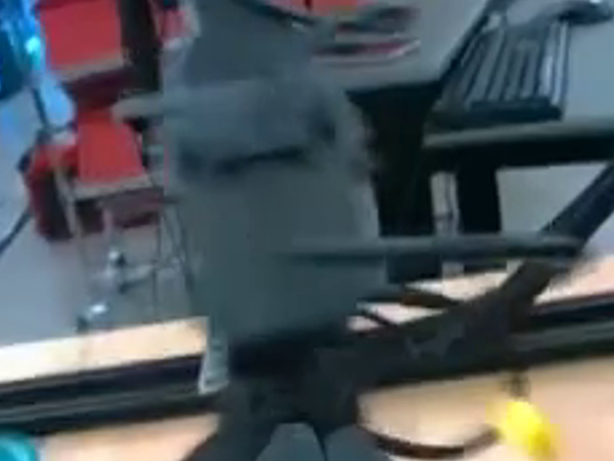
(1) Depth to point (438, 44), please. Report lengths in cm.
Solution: Somewhere near 116 centimeters.
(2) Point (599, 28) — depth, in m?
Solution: About 1.36 meters.
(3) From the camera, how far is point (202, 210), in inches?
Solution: Approximately 10 inches.
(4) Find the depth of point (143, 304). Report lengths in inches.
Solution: Close to 102 inches.
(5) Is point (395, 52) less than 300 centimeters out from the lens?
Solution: yes
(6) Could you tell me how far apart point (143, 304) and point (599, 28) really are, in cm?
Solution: Estimated: 164 centimeters.
